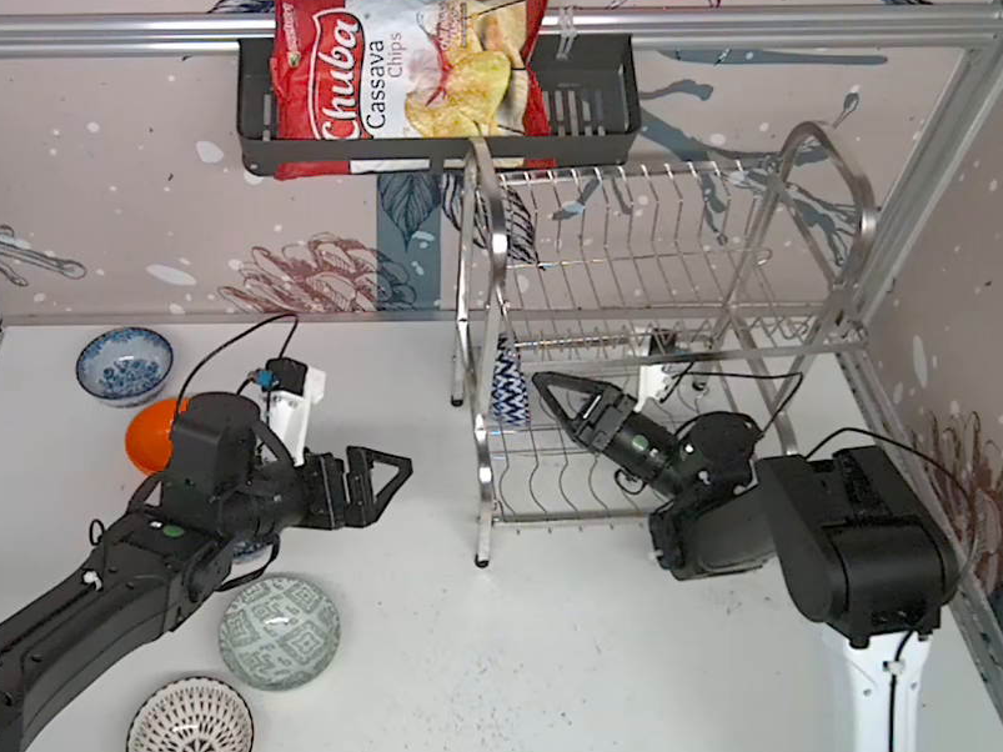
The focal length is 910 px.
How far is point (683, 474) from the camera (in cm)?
86.6
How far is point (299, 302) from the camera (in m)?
1.28
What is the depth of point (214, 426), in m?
0.67
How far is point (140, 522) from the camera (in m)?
0.67
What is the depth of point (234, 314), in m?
1.29
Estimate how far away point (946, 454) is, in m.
1.09
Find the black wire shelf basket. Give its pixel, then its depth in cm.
(582, 140), 96.4 cm
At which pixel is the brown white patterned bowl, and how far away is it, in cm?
(189, 738), 86.0 cm
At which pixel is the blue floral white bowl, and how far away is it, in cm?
(125, 365), 117.7 cm
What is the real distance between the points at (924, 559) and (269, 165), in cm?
68.2
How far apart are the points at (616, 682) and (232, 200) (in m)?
0.73
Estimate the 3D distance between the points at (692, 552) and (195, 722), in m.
0.50
